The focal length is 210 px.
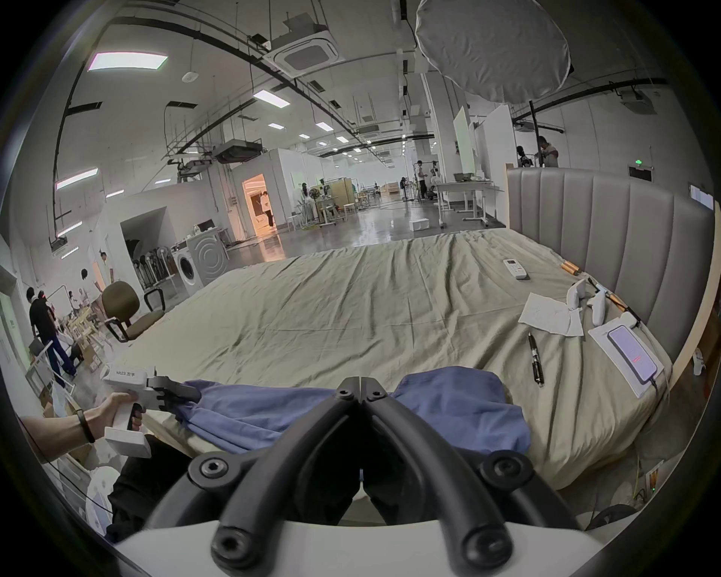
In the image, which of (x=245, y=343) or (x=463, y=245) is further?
(x=463, y=245)

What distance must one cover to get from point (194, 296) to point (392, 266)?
1191 millimetres

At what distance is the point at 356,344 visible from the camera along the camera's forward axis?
0.461m

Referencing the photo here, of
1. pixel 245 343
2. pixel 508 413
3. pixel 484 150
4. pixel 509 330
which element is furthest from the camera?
pixel 484 150

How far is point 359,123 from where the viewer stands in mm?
6410

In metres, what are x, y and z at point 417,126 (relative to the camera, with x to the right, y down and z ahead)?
(1.962, -5.678, 5.871)

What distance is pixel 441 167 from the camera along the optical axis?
514.3cm

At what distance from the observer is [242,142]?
5114 millimetres

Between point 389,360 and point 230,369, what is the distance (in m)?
0.386

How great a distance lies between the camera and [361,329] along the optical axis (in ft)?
1.667

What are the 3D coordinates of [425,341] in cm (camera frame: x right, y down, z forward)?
(13.6, 11.2, 42.7)

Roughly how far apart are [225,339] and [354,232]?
153.75 inches

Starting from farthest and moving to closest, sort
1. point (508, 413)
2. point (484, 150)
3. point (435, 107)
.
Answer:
1. point (435, 107)
2. point (484, 150)
3. point (508, 413)

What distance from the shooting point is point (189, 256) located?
6.996 ft

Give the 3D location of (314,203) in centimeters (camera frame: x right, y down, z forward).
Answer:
(-147.4, -271.9, 632.9)

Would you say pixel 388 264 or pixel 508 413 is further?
pixel 388 264

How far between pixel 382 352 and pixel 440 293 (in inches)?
10.47

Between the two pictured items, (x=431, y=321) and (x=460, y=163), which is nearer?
(x=431, y=321)

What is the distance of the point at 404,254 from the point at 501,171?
2805mm

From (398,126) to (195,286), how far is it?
7918 millimetres

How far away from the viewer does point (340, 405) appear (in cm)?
8.1

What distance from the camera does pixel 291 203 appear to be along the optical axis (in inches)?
263.71

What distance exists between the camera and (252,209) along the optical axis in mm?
6826
